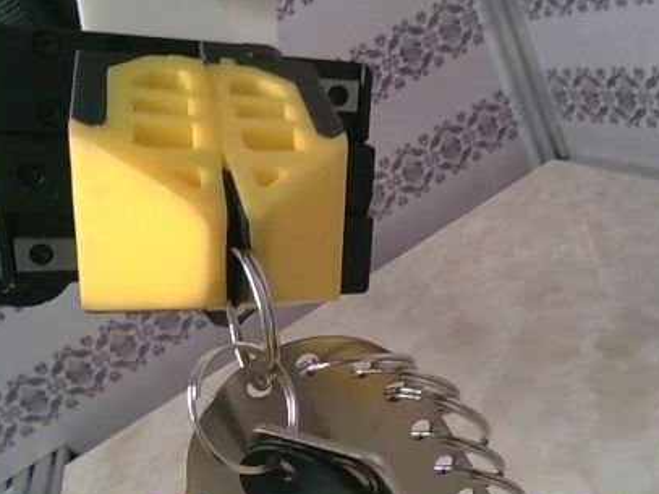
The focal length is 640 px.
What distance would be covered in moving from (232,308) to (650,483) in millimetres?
344

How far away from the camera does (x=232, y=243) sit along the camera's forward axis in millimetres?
103

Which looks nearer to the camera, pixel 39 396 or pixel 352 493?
pixel 352 493

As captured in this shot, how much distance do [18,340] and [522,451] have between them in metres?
0.573

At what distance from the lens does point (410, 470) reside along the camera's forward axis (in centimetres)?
13.3

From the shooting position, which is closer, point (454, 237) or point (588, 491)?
point (588, 491)

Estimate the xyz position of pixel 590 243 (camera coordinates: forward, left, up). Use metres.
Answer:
(0.608, -0.254, 0.003)

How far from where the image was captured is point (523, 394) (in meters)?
0.474

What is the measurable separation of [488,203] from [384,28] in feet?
0.808

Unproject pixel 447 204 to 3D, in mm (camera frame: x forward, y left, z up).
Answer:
(853, -159, 56)

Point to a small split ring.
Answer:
(253, 300)

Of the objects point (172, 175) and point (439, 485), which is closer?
point (172, 175)

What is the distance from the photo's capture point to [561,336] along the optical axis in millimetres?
512

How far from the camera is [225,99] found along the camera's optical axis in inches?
5.30

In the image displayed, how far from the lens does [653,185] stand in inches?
25.43

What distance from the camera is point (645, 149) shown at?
70.3 cm

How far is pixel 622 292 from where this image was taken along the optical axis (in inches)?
20.53

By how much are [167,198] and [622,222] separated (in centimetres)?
60.2

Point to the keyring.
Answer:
(386, 430)
